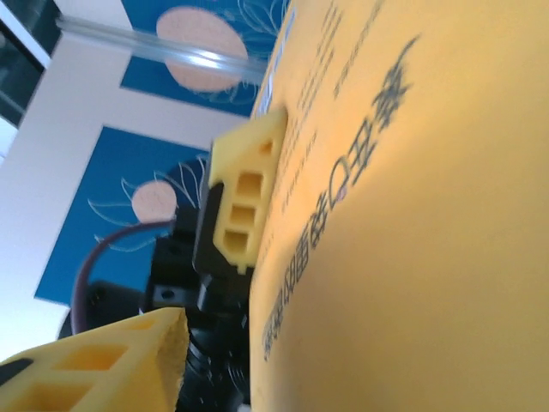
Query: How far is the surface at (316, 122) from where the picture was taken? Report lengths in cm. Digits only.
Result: 9.7
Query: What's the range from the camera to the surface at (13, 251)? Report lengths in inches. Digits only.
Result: 27.5
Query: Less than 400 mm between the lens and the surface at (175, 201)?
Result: No.
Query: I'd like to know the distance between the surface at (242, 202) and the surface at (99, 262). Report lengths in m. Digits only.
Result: 0.688
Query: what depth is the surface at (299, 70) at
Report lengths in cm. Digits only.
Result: 12.6
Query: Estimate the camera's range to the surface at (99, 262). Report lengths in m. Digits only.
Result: 0.708
